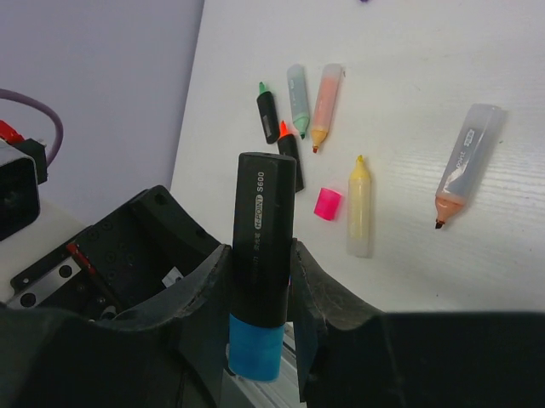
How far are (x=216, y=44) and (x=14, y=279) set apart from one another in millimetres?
594

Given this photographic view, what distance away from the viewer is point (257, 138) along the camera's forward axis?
0.503 meters

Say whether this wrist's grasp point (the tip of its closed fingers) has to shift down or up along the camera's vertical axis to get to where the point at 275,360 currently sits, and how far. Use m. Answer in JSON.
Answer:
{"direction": "down", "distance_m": 0.042}

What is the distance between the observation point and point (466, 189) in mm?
259

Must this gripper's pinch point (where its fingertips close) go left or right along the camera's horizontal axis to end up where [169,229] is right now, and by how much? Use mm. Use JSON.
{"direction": "left", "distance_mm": 55}

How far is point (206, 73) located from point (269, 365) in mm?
635

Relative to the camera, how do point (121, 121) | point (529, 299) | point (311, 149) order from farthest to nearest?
point (121, 121) → point (311, 149) → point (529, 299)

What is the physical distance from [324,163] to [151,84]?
0.479 meters

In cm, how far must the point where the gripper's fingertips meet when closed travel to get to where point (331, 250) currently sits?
23.5

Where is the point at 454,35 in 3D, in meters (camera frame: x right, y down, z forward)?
(0.156, -0.148, 0.287)

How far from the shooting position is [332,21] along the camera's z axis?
40.3cm

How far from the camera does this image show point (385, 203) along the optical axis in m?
0.325

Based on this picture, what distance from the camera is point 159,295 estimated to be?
89 mm

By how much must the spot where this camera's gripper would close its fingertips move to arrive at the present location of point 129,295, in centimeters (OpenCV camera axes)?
(-7.3, 2.9, 3.3)

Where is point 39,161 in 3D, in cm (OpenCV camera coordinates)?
(-11.1, -2.1, 15.8)

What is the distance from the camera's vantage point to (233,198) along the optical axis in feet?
1.768

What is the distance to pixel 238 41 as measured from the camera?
22.68 inches

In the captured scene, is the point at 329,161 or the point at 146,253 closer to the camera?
the point at 146,253

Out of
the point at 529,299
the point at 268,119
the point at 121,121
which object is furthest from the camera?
the point at 121,121

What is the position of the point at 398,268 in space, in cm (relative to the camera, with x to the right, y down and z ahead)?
(11.5, 5.7, 30.7)

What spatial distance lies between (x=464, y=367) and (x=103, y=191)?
2.454 feet

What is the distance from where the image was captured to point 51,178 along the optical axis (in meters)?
0.621

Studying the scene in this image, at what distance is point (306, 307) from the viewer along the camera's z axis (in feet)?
0.259

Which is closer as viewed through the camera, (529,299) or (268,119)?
(529,299)

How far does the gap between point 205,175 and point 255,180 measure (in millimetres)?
506

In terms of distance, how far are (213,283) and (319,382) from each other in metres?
0.044

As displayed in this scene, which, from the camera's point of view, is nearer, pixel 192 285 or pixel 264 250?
pixel 192 285
